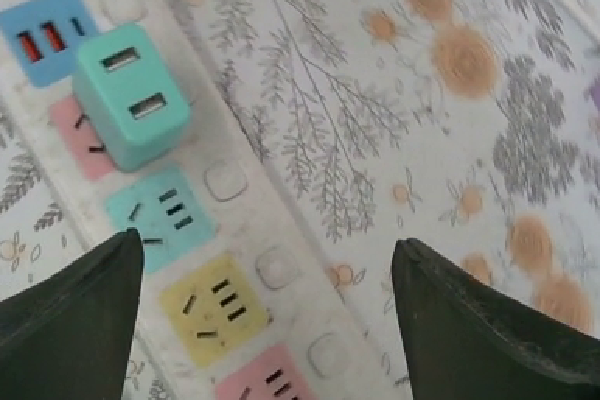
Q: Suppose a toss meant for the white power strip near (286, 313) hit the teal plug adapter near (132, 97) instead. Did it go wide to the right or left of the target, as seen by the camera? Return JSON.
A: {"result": "left"}
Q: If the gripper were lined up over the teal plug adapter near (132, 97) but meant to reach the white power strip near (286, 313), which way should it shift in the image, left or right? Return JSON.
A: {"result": "right"}
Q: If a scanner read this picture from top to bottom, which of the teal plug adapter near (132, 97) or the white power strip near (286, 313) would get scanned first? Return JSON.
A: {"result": "the teal plug adapter"}
